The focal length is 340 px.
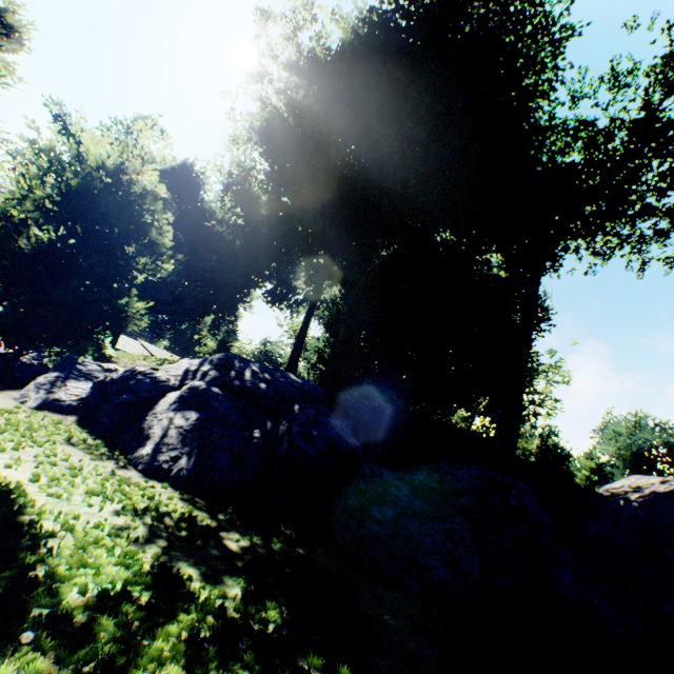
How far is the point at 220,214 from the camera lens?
120ft

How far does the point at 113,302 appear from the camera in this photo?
489 centimetres

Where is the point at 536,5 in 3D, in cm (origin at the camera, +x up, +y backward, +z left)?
(1307, -1330, -787)

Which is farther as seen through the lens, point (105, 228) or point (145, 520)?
point (105, 228)

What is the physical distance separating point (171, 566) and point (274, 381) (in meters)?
6.17

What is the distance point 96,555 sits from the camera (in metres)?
3.09

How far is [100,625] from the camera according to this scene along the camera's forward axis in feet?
7.52

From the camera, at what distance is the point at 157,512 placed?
461 centimetres

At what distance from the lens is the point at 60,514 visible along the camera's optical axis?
3547 millimetres

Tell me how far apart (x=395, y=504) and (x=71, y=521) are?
16.1 feet

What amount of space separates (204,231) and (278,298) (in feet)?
46.0

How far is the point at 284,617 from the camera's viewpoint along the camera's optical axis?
10.7 feet

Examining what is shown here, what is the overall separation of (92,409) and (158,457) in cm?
351

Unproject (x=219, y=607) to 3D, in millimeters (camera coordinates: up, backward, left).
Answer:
(-2413, -3010, 1049)

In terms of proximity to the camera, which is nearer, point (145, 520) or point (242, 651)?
point (242, 651)

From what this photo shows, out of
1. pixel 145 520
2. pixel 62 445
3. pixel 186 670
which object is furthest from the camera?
pixel 62 445

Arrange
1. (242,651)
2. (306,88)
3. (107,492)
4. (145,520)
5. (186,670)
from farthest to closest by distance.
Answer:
(306,88) → (107,492) → (145,520) → (242,651) → (186,670)

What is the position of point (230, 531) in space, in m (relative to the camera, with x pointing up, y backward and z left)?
(-2.80, -4.85, 1.54)

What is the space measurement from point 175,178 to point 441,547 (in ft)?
137

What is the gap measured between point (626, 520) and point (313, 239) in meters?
22.5

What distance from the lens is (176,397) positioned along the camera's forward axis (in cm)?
771

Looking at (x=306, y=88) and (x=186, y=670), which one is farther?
(x=306, y=88)

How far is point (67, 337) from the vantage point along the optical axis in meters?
4.71
